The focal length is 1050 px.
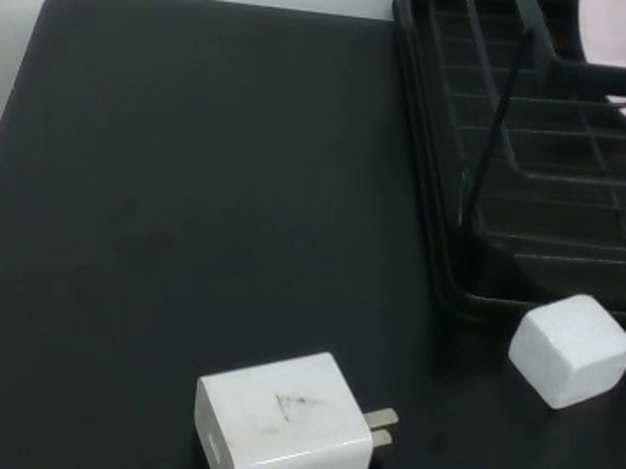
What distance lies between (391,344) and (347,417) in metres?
0.078

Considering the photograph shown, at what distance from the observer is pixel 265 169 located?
54.0cm

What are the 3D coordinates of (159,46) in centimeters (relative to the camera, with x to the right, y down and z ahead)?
(-9.1, -11.1, 62.3)

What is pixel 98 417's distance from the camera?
0.398m

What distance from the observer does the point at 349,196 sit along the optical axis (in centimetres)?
53.2

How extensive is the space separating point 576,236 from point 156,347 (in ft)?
0.689

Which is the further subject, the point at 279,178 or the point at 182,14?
the point at 182,14

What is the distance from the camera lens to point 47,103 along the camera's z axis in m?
0.559

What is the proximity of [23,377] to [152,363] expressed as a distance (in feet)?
0.163

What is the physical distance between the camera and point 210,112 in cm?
57.5

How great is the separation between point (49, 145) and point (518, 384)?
0.849 ft

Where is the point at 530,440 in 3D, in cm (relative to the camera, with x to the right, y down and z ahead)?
(8.7, 8.2, 41.9)

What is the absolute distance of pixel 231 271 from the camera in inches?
18.66

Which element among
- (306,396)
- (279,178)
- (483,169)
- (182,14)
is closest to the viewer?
(306,396)

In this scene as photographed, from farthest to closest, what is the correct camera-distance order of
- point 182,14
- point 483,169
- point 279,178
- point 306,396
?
point 182,14 > point 279,178 > point 483,169 > point 306,396

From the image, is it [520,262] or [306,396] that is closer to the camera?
[306,396]

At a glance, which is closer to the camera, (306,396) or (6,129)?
(306,396)

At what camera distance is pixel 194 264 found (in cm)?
47.5

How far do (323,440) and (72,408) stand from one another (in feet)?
0.326

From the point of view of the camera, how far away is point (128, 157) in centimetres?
53.1

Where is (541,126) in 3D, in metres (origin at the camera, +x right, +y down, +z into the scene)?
(0.128, -0.060, 0.589)

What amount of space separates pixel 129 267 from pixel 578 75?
208 mm

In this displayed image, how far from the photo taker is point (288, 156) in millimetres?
552
